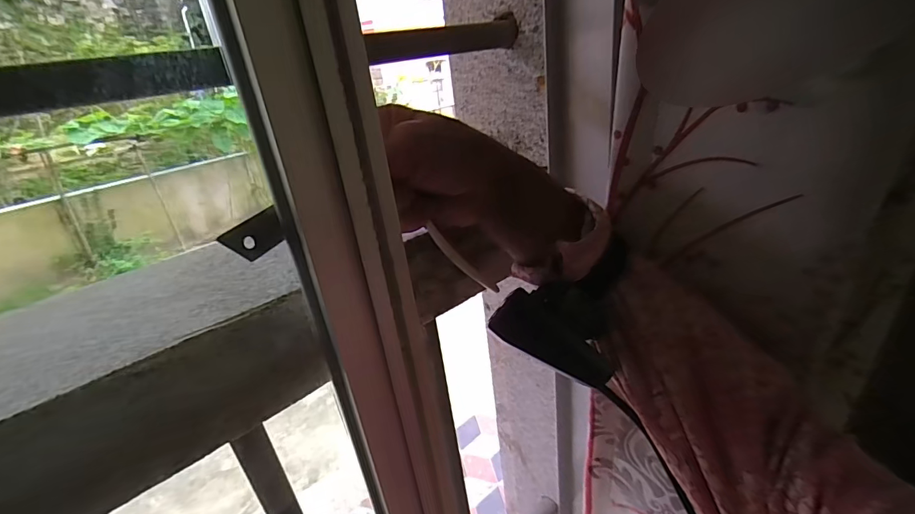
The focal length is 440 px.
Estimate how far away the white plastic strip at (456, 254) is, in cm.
30.1
